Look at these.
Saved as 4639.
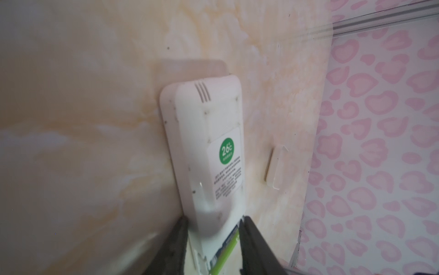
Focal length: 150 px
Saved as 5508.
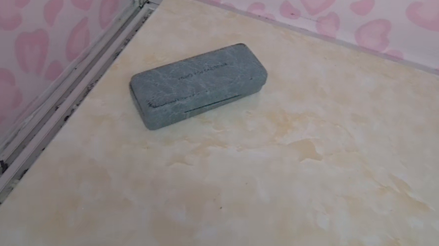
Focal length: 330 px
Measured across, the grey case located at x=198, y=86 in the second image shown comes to 7 cm.
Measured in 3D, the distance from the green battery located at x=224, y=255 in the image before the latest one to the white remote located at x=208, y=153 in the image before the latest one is 8 cm.
